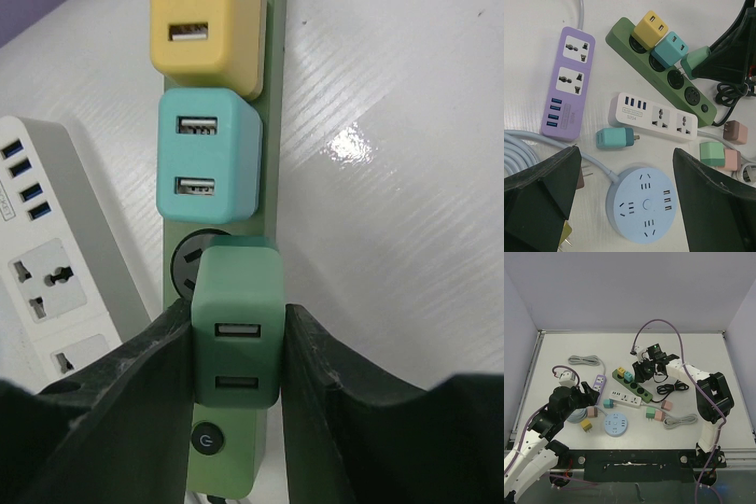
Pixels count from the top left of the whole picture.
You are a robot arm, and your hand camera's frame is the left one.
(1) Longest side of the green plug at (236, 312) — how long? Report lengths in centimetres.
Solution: 5.1 cm.
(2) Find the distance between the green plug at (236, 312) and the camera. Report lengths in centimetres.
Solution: Approximately 11.3 cm.
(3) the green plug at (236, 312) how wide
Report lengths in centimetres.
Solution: Maybe 2.5 cm.
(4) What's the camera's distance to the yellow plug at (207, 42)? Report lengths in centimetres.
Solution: I'd estimate 11.8 cm.
